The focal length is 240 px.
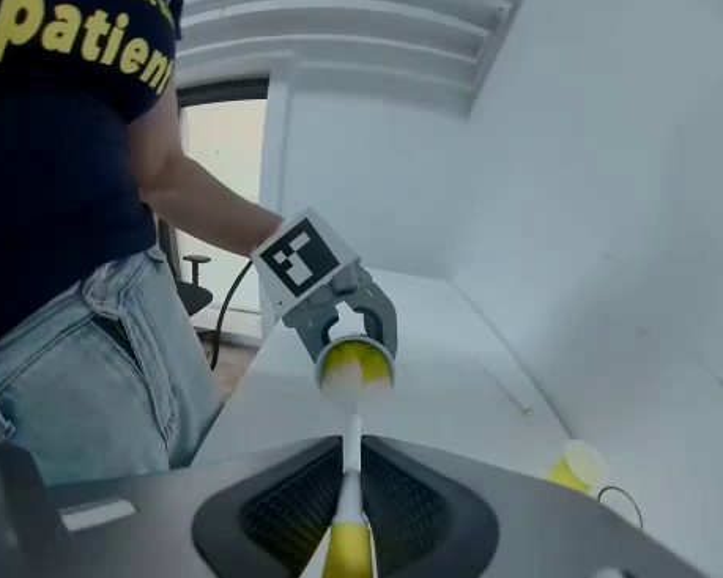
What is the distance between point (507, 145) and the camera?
2.373ft

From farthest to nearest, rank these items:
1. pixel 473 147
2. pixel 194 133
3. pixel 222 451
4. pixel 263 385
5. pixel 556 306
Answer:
pixel 194 133 > pixel 473 147 > pixel 556 306 > pixel 263 385 > pixel 222 451

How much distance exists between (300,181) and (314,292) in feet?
4.07

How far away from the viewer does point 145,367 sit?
133 millimetres

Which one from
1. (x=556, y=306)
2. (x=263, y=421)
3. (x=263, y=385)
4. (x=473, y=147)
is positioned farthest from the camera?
(x=473, y=147)

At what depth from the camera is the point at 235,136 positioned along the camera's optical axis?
140.9cm

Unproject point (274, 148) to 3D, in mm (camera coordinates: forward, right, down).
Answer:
(1215, -473, -793)

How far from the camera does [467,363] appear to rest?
0.50 m

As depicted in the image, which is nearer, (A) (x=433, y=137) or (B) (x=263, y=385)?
(B) (x=263, y=385)

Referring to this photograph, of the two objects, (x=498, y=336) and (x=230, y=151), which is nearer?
(x=498, y=336)

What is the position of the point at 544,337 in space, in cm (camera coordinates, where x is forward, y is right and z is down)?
(46.8, 42.7, 10.1)

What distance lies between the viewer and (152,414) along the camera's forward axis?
0.460ft

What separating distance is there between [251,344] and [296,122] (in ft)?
4.79

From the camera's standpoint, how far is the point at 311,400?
336 millimetres

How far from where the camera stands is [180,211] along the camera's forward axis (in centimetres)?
25.3

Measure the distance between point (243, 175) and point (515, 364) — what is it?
183.5 cm

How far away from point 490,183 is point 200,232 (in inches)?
37.87

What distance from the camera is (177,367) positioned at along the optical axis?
189 mm

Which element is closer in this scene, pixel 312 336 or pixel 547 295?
pixel 312 336

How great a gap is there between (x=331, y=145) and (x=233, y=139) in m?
0.79

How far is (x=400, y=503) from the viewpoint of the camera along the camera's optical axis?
0.07 metres

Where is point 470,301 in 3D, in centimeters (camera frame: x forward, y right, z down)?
(88.1, 42.3, 4.2)

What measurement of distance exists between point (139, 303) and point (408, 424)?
1.180 feet
